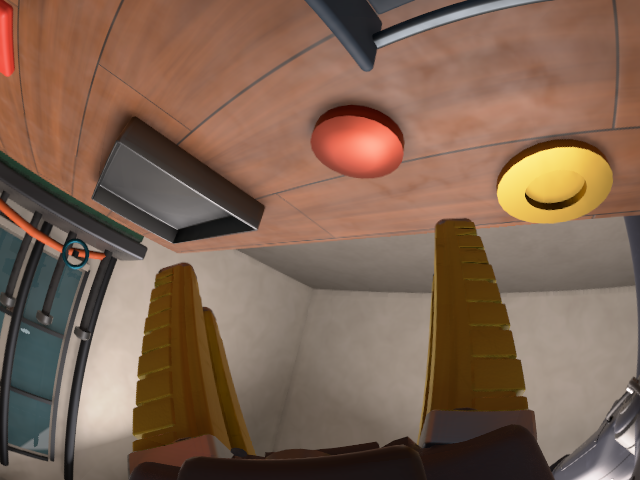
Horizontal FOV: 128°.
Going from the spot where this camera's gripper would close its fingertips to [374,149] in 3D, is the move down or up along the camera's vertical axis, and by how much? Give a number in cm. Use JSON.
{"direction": "up", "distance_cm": 8.3}

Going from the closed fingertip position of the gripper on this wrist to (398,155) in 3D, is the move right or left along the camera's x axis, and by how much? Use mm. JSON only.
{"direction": "right", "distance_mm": 59}

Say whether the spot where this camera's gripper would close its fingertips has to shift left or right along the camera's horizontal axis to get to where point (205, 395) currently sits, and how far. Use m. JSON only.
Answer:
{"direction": "left", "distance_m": 0.029}

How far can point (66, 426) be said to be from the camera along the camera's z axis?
65.09 inches

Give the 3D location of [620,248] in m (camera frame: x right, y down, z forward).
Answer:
(2.444, 0.069, 1.396)

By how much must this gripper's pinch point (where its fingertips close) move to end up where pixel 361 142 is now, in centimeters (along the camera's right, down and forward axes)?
(3.0, -8.7, 4.3)

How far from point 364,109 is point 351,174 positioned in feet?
0.20

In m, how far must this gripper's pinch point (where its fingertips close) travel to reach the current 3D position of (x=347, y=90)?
0.12

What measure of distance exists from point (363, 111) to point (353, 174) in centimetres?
6.1

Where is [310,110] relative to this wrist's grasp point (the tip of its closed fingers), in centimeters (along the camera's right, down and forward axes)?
(-0.5, -11.4, 5.0)

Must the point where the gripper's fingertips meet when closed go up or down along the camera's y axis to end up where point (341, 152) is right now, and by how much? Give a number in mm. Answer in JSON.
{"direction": "up", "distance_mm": 83}

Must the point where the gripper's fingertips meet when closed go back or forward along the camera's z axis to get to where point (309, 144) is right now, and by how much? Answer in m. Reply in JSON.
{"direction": "forward", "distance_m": 0.087}

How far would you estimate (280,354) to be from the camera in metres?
4.22

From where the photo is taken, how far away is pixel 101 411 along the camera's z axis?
2091mm

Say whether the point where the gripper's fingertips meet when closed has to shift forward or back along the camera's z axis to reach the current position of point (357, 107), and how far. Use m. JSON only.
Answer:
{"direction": "forward", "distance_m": 0.034}

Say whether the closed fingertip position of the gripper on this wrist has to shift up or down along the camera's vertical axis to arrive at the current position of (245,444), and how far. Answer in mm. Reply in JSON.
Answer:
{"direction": "down", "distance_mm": 50}

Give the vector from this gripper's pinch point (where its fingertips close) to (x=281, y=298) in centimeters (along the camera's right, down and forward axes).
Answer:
(-59.6, 88.9, 420.1)

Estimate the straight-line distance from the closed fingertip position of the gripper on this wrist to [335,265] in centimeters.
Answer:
325.3

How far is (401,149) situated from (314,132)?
0.07 m

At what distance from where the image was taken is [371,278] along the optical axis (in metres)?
3.54
